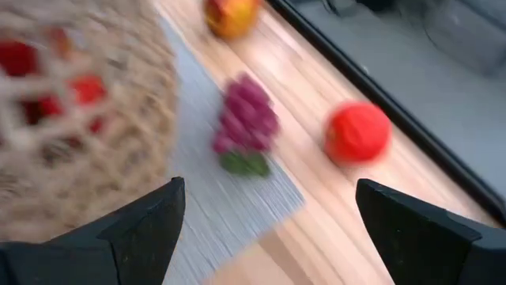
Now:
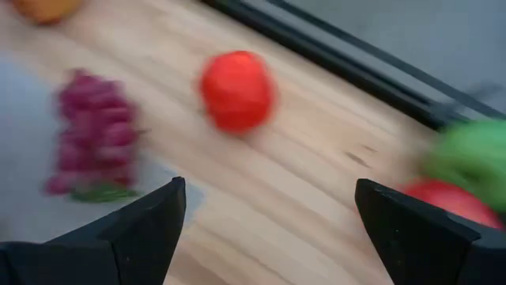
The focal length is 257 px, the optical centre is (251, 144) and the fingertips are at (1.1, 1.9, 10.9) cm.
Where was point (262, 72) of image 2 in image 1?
[385, 126]
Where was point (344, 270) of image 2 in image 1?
out of view
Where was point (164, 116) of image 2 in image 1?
[293, 137]
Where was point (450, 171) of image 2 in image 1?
out of view
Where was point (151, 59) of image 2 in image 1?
[286, 89]
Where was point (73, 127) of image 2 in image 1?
[238, 110]
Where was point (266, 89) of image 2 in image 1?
[385, 138]
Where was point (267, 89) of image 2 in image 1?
[386, 139]
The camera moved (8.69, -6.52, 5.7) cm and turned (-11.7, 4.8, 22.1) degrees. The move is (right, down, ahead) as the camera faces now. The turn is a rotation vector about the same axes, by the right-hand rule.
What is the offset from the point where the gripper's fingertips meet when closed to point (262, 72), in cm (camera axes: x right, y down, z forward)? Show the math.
Match in image 1: (385, 126)
Lens distortion: small
With the camera's turn undone = (385, 126) rotated by (11.7, -4.8, -22.1) degrees = (339, 28)
Shift in x = 339 − 262 = 77 px
Pixels from centre = 339 − 251 = 88 px
Depth = (focal length × move right − pixels from centre × move ahead) ÷ shift = (257 × 8.69 − 88 × 5.7) ÷ 77 = (2233.33 − 501.6) ÷ 77 = 1731.73 ÷ 77 = 22.5 cm
Right of the camera = (x − centre x) × depth ÷ focal length = (262 − 251) × 22.5 ÷ 257 = 1.0 cm
Down from the camera = (y − centre y) × depth ÷ focal length = (72 − 144) × 22.5 ÷ 257 = -6.3 cm
Offset = (right, down, depth) − fingertips = (1.0, -6.3, 22.5) − (1.1, 1.9, 10.9) = (-0.1, -8.2, 11.6) cm
Would closing now pinch that exact spot? no
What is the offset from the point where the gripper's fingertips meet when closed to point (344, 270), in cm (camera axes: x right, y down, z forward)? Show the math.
Match in image 1: out of view, so can't triangulate
Depth by eye ≈ 22.9 cm
Right of the camera ≈ 8.3 cm
Down from the camera ≈ 11.4 cm
Offset = (right, down, depth) − fingertips = (8.3, 11.4, 22.9) − (1.1, 1.9, 10.9) = (7.2, 9.5, 12.0) cm
Would closing now pinch that exact spot? no
